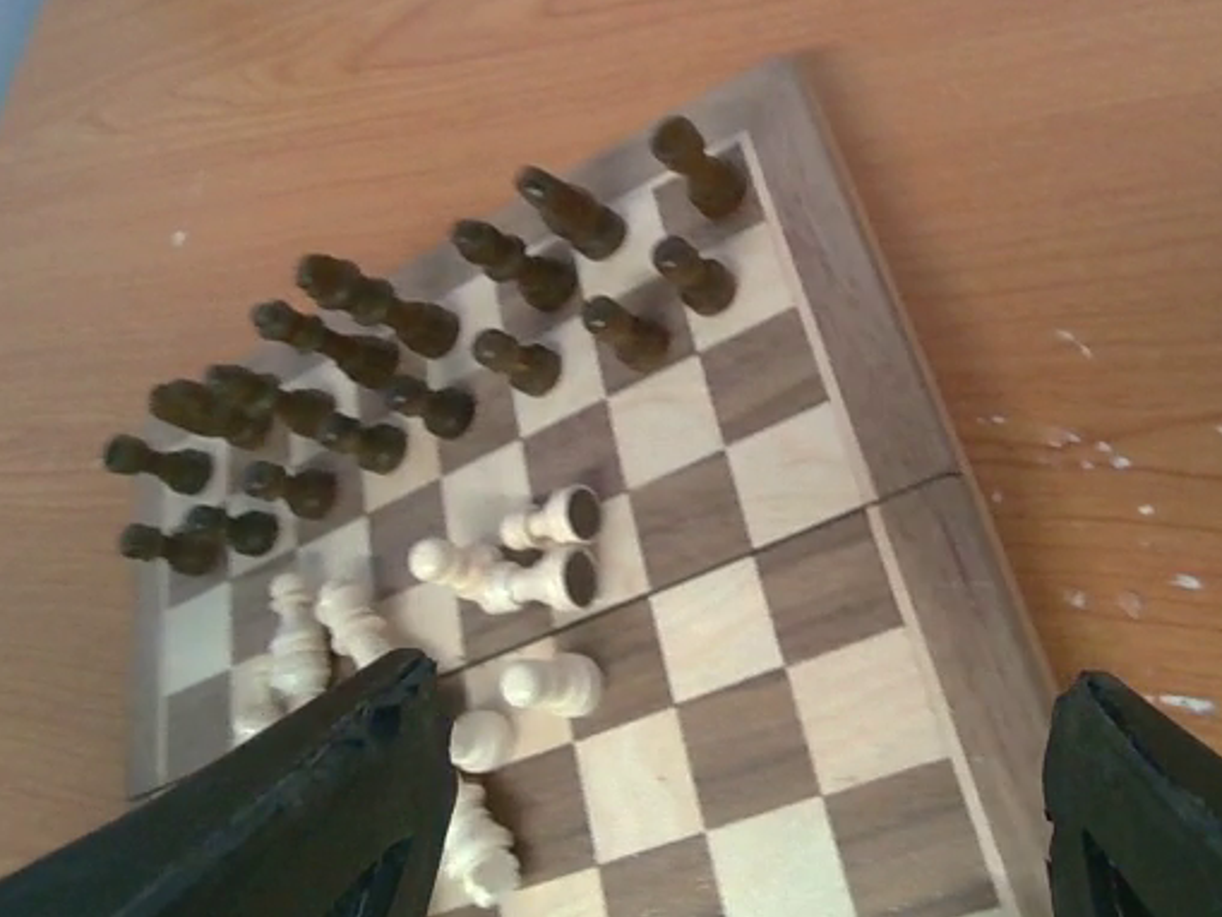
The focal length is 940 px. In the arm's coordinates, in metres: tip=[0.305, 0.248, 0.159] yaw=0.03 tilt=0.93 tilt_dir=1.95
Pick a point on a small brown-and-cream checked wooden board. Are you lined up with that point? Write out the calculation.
Small brown-and-cream checked wooden board: at (800, 778)
Going straight down, the gripper lands at: (1002, 725)
Gap right in the picture ≈ -0.046 m
Gap up in the picture ≈ -0.011 m
Picture right, in the arm's axes = (cos(yaw), sin(yaw)) = (cos(0.03), sin(0.03)) = (1.000, 0.030)
Picture up, in the arm's axes = (-sin(yaw), cos(yaw)) = (-0.030, 1.000)
Move = gap right × picture right + gap up × picture up = -0.046 × (1.000, 0.030) + (-0.011) × (-0.030, 1.000) = (-0.046, -0.012) m
Goal = tip + move = (0.305, 0.248) + (-0.046, -0.012) = (0.259, 0.236) m
Length of the move = √((-0.046)² + (-0.012)²) = 0.048 m
Lined up (within 0.02 m)? 0.048 ≥ 0.02, so no
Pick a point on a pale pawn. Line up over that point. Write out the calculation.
Pale pawn: at (565, 687)
Going straight down, the gripper lands at: (1002, 725)
Gap right in the picture ≈ -0.103 m
Gap up in the picture ≈ 0.010 m
Picture right, in the arm's axes = (cos(yaw), sin(yaw)) = (cos(0.03), sin(0.03)) = (1.000, 0.030)
Picture up, in the arm's axes = (-sin(yaw), cos(yaw)) = (-0.030, 1.000)
Move = gap right × picture right + gap up × picture up = -0.103 × (1.000, 0.030) + 0.010 × (-0.030, 1.000) = (-0.103, 0.007) m
Goal = tip + move = (0.305, 0.248) + (-0.103, 0.007) = (0.202, 0.255) m
Length of the move = √((-0.103)² + 0.007²) = 0.103 m
Lined up before the move (within 0.02 m)? 0.103 ≥ 0.02, so no
